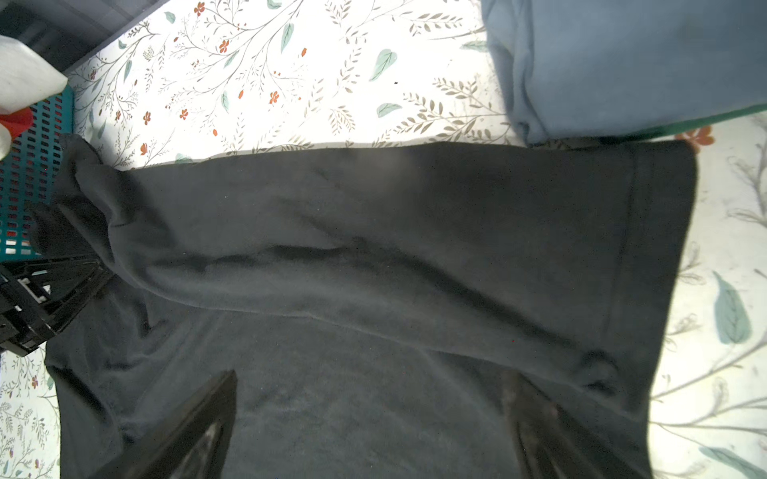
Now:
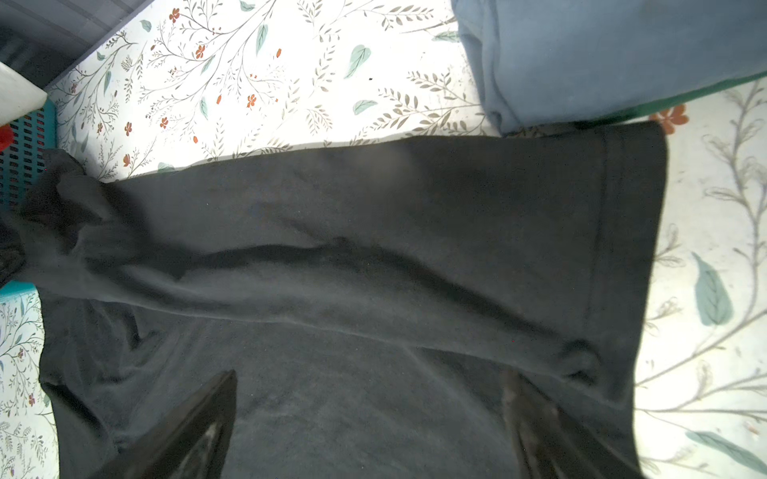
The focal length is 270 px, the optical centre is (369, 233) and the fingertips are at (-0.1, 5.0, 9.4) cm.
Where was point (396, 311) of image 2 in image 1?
[415, 314]
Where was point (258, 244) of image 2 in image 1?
[277, 242]
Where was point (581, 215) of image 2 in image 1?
[605, 228]
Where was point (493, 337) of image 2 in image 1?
[512, 344]
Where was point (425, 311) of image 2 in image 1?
[444, 315]
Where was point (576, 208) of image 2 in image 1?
[600, 221]
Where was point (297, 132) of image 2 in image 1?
[319, 131]
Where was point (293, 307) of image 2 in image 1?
[313, 305]
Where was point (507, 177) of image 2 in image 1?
[532, 187]
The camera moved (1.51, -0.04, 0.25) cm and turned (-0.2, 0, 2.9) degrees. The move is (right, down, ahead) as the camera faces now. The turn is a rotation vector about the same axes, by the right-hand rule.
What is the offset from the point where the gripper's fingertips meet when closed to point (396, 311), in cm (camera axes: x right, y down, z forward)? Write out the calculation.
In image 1: (415, 314)
Lens distortion: small
Corrected for the turn = (415, 314) rotated by (0.2, 0, -2.9) degrees = (419, 311)
Parallax in x = 419 - 396 = 23 px
Pixels from centre = 419 - 369 = 50 px
Depth = (focal length · move right - pixels from centre · move ahead) / parallax = (270 · 1.51 - 50 · 0.25) / 23 = (407.7 - 12.5) / 23 = 395.2 / 23 = 17.2 cm
Right of the camera ≈ 1.7 cm
Down from the camera ≈ 4.7 cm
Offset = (right, down, depth) - fingertips = (1.7, 4.7, 17.2) - (-0.1, 5.0, 9.4) = (1.8, -0.3, 7.8) cm
Between the fingers? no
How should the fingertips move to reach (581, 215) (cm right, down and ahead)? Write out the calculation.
In image 1: (605, 228)
Lens distortion: small
Corrected for the turn = (605, 228) rotated by (0.2, 0, -2.9) degrees = (604, 215)
Parallax in x = 604 - 581 = 23 px
Pixels from centre = 604 - 369 = 235 px
Depth = (focal length · move right - pixels from centre · move ahead) / parallax = (270 · 1.51 - 235 · 0.25) / 23 = (407.7 - 58.75) / 23 = 348.95 / 23 = 15.2 cm
Right of the camera = (x - centre x) · depth / focal length = (581 - 369) · 15.2 / 270 = 11.9 cm
Down from the camera = (y - centre y) · depth / focal length = (215 - 233) · 15.2 / 270 = -1.0 cm
Offset = (right, down, depth) - fingertips = (11.9, -1.0, 15.2) - (-0.1, 5.0, 9.4) = (12.0, -6.0, 5.8) cm
Between the fingers? no
